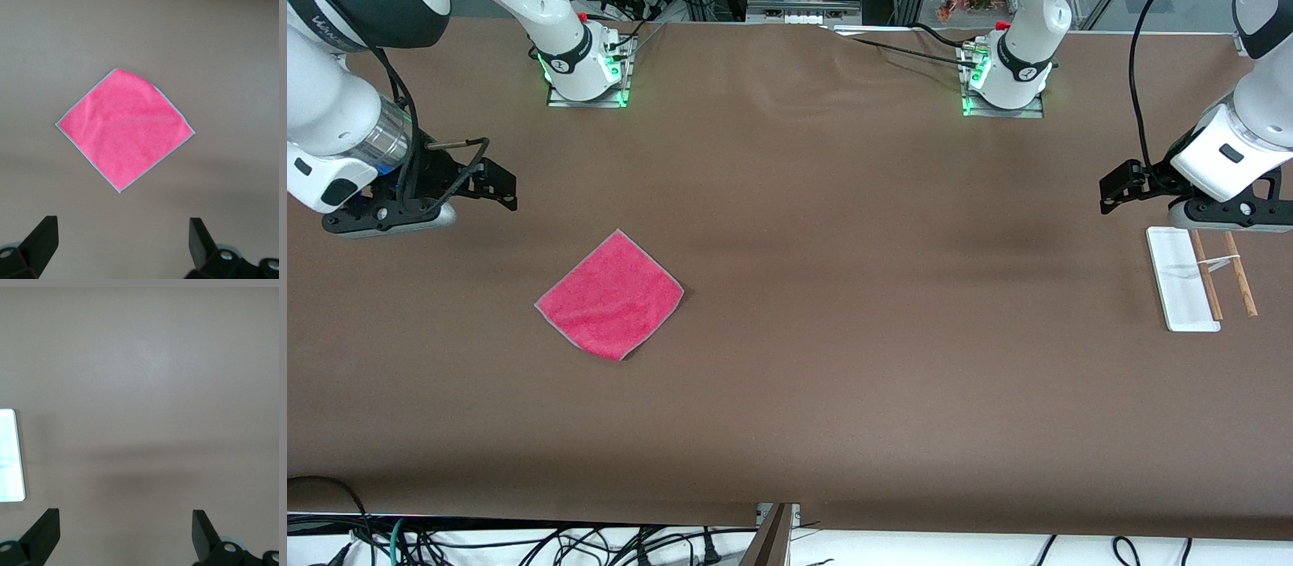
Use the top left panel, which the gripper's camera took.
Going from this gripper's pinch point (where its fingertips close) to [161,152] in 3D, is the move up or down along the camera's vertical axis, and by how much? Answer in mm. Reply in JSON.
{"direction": "up", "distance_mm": 29}

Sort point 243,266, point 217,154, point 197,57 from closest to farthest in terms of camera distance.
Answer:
point 243,266 → point 197,57 → point 217,154

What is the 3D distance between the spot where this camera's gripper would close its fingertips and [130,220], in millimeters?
436

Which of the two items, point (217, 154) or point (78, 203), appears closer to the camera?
point (217, 154)

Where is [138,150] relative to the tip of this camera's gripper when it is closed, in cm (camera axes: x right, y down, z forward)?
(0.8, -3.3, 37.9)

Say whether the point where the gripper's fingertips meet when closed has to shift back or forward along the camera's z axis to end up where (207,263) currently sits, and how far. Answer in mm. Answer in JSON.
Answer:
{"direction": "back", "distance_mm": 63}

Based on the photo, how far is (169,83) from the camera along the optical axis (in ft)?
1.683

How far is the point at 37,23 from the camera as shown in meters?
0.505

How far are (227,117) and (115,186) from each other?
0.315 metres

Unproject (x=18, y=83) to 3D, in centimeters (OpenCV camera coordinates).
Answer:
(-28.6, -13.3, 52.9)

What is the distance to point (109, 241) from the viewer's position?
1.926 ft

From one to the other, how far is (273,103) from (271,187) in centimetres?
20.3

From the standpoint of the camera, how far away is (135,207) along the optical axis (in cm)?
56.8

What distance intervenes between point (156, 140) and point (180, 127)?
0.065 m

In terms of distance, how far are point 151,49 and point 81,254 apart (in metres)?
0.552

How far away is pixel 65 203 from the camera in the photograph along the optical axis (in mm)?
575

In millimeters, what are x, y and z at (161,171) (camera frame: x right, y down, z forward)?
(55, 77, 549)

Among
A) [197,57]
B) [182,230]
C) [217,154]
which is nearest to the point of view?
[197,57]

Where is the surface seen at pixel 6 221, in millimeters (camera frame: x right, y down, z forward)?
(-351, 216, 591)

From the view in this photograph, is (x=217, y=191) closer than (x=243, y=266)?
No

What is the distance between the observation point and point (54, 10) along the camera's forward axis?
0.498 meters

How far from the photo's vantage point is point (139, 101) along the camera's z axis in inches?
20.59

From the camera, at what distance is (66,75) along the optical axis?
52.1 centimetres

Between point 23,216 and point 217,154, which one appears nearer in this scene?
point 217,154

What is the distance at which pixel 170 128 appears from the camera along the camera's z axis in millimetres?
530

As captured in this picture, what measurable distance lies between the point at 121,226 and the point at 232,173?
12.20 inches

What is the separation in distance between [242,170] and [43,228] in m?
0.510
